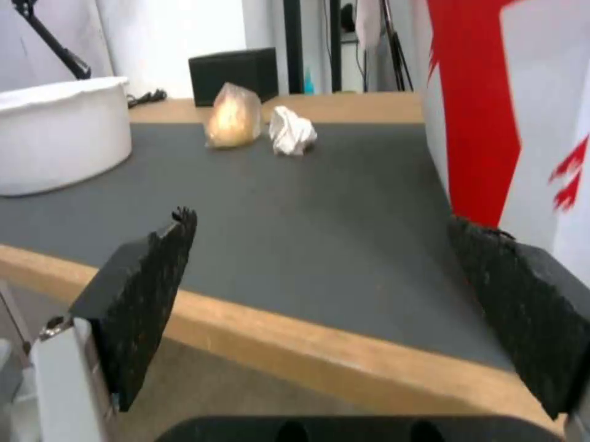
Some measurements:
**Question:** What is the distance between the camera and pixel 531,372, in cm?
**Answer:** 8.0 cm

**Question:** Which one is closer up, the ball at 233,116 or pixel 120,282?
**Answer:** pixel 120,282

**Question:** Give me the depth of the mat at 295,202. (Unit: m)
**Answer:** 0.322 m

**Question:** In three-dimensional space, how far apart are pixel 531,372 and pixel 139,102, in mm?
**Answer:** 1045 mm

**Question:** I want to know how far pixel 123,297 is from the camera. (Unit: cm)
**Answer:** 7.6 cm

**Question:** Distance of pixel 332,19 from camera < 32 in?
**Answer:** no

